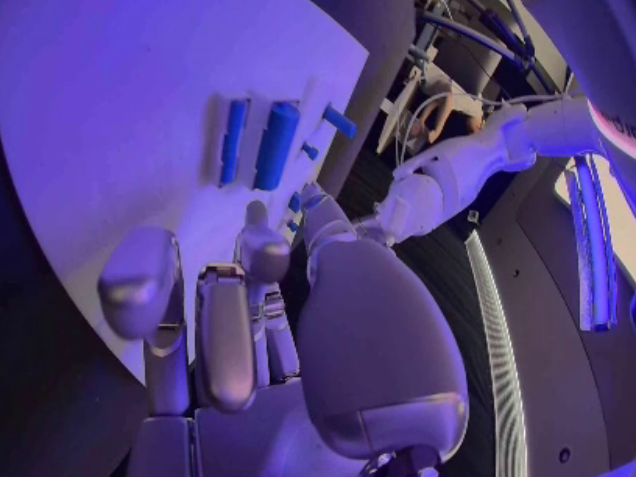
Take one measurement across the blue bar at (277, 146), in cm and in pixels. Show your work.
True size ≈ 2.3 cm
Edges: (260, 141), (289, 150)
Apparent size = √((289 − 260)² + (150 − 141)²) = 30 px
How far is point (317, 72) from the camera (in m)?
0.182
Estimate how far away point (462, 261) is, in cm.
220.4
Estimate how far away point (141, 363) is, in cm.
16.4
